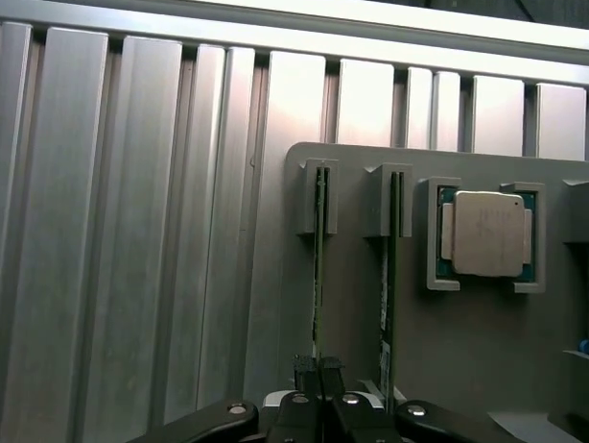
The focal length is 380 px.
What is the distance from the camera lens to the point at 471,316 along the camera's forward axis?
7.98 inches

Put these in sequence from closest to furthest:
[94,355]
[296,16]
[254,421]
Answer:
[254,421] → [94,355] → [296,16]

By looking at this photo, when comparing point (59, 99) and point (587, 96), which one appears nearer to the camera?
point (59, 99)

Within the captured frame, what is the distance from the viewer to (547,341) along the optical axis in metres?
0.21

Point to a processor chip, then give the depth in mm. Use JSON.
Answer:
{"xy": [486, 233], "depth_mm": 193}

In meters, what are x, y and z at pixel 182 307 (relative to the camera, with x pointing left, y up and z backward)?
(0.059, -0.045, -0.198)

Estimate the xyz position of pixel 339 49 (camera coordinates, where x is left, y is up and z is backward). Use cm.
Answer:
(-2.6, 9.8, -21.6)

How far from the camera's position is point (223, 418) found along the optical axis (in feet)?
0.28

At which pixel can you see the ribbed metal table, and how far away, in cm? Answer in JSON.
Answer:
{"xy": [117, 261], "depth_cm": 19.7}

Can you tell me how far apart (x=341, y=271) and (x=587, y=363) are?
0.14 m

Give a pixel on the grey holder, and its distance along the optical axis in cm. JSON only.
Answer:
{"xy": [472, 356], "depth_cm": 20.1}

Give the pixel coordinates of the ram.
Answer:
(318, 270)

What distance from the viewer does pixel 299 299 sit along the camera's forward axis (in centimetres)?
19.9

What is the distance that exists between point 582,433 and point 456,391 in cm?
7.7

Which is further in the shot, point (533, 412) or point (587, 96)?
point (587, 96)

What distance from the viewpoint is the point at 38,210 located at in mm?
196

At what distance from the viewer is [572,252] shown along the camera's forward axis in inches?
8.31

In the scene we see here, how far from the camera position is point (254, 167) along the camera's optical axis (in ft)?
0.68

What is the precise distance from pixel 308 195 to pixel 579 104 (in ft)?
0.59

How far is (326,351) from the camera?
7.69 inches

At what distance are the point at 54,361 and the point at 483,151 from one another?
0.853 feet
